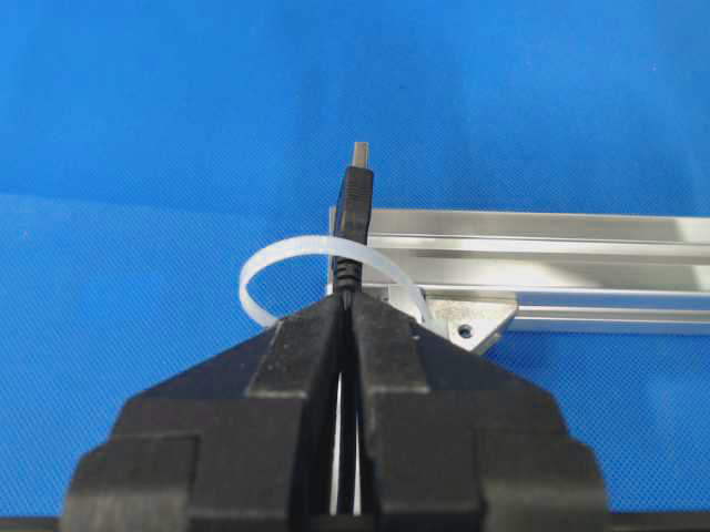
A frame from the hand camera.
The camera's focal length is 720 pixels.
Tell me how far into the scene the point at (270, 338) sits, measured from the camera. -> Approximately 12.1 centimetres.
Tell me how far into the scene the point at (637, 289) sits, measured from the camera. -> Approximately 21.6 centimetres.
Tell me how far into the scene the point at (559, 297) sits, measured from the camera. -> Approximately 21.8 centimetres.
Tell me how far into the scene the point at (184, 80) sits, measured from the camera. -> Approximately 29.7 centimetres.
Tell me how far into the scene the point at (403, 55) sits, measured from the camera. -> Approximately 30.7 centimetres.
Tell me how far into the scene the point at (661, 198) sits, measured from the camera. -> Approximately 27.1 centimetres.
